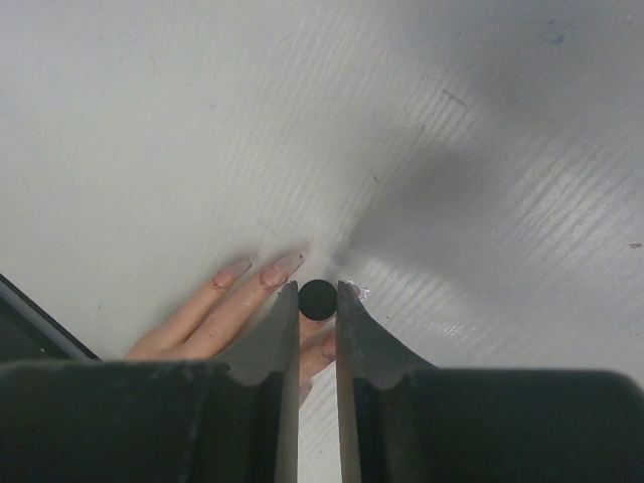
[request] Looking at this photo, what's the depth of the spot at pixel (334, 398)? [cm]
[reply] About 21.4 cm
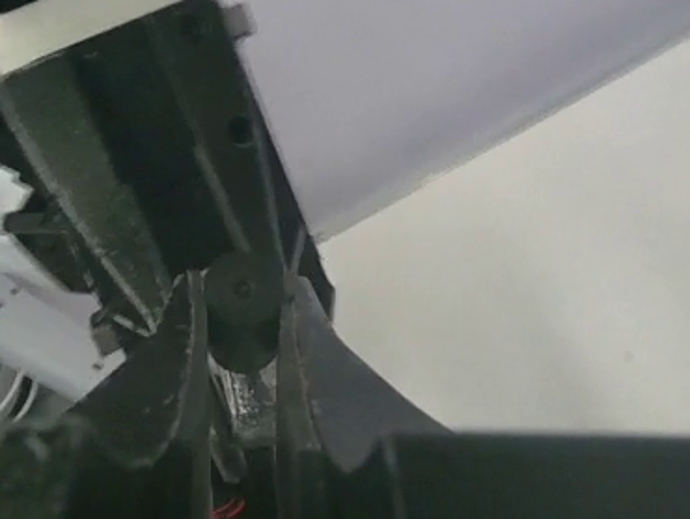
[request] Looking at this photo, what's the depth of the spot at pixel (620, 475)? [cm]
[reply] About 3.5 cm
